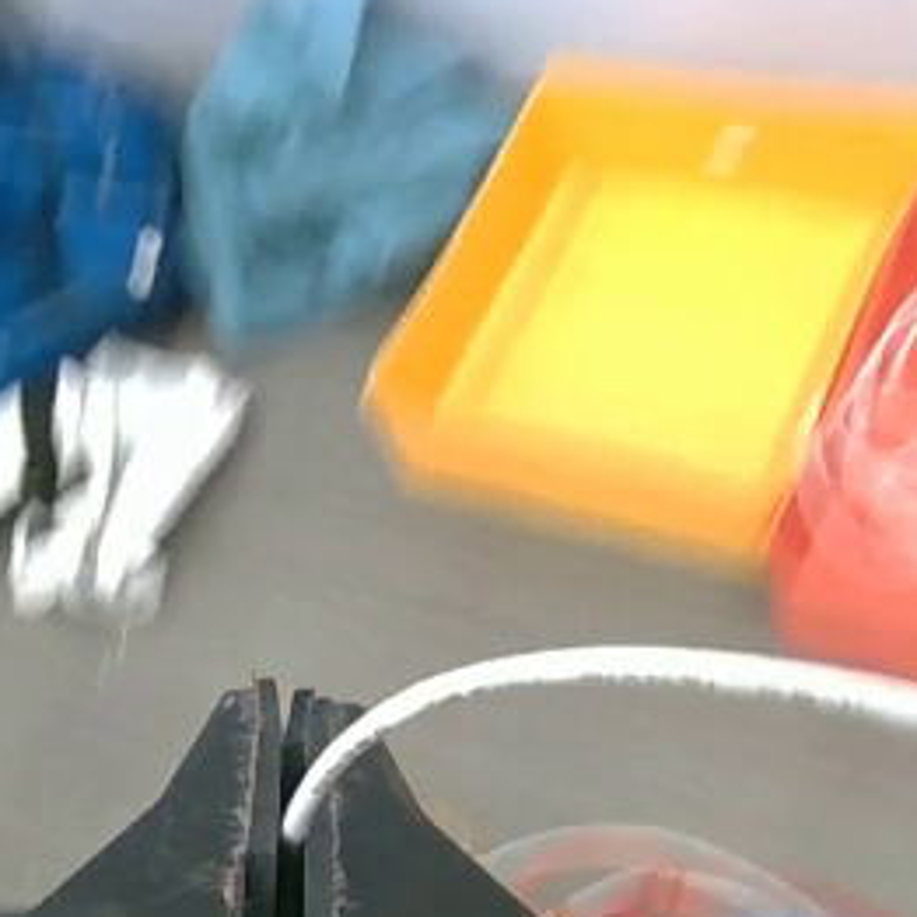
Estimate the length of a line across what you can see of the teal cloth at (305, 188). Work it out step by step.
Real span ≈ 17.9 cm
Edge pixels: (214, 327), (415, 24)
Apparent span = √((415 - 214)² + (327 - 24)²) = 364 px
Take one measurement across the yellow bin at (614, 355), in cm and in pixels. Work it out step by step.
Real span ≈ 21.5 cm
Edge pixels: (543, 516), (735, 77)
Apparent span = √((735 - 543)² + (516 - 77)²) = 479 px
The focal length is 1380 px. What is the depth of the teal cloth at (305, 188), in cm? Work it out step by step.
Distance from the camera = focal length · real span / apparent span = 1380 · 17.9 / 364 = 67.9 cm
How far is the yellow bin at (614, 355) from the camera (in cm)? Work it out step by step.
Distance from the camera = focal length · real span / apparent span = 1380 · 21.5 / 479 = 61.9 cm
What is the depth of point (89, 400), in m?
0.643
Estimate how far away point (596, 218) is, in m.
0.660
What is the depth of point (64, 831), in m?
0.572
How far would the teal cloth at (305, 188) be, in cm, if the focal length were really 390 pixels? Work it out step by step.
Distance from the camera = focal length · real span / apparent span = 390 · 17.9 / 364 = 19.2 cm
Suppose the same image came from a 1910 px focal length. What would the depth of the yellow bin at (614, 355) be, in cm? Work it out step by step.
Distance from the camera = focal length · real span / apparent span = 1910 · 21.5 / 479 = 85.7 cm
